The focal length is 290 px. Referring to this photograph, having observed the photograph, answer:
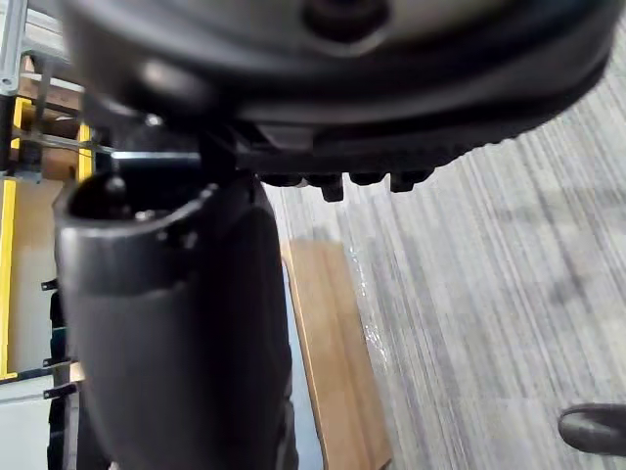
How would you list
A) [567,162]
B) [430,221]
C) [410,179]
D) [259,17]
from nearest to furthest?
1. [259,17]
2. [410,179]
3. [567,162]
4. [430,221]

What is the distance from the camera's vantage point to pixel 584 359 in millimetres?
510

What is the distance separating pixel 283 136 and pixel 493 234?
2.134 ft

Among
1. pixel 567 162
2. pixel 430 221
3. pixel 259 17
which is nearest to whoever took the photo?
pixel 259 17

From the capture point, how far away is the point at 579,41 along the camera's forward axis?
0.04 metres

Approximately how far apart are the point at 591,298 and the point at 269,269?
650 mm

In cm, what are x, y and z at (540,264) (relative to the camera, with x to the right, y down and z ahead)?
(40.6, 4.3, 55.0)

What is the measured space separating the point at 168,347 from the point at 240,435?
0.079 ft

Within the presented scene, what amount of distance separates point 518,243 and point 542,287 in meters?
0.09

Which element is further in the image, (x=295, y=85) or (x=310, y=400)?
(x=310, y=400)

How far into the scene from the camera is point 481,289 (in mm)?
616

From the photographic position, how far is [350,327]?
0.80 metres

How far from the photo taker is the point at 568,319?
1.717 ft

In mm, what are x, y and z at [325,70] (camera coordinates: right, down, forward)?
(1, -25, 44)

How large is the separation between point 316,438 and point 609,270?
628 millimetres

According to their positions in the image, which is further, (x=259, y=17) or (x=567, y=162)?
(x=567, y=162)

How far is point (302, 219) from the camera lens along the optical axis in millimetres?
979

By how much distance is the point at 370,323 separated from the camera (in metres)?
0.80

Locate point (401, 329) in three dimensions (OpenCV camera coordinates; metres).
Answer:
(0.201, 0.219, 0.739)

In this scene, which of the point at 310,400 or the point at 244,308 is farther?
the point at 310,400

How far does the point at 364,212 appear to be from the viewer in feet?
2.66

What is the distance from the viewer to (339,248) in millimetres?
855

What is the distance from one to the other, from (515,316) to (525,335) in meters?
0.04
